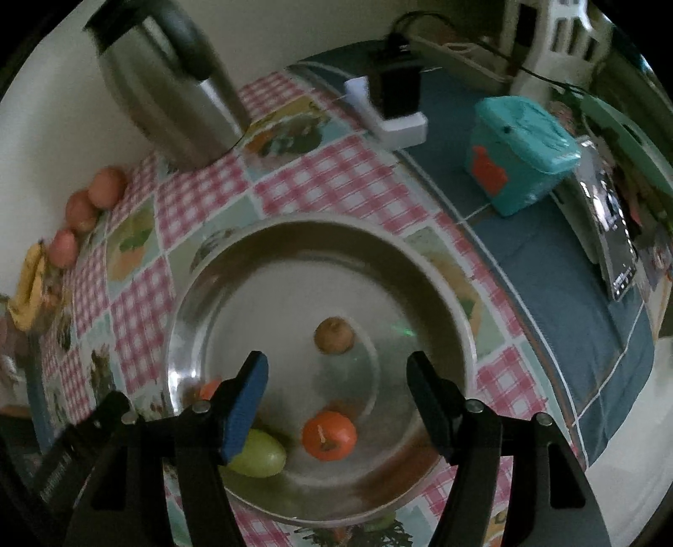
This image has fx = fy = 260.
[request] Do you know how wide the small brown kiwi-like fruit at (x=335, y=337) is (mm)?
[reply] 26mm.
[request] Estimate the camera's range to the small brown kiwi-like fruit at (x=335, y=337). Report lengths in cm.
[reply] 17cm.
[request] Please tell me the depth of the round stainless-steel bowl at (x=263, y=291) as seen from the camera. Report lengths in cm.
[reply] 21cm.
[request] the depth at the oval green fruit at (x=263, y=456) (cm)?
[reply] 15cm.
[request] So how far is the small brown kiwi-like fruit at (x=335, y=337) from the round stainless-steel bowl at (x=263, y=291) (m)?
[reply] 0.08m.
